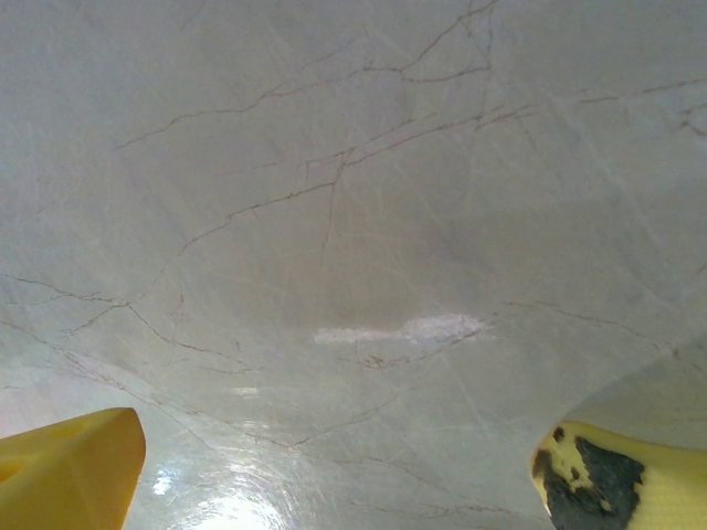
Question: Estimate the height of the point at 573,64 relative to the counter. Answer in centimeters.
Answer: 0 centimeters

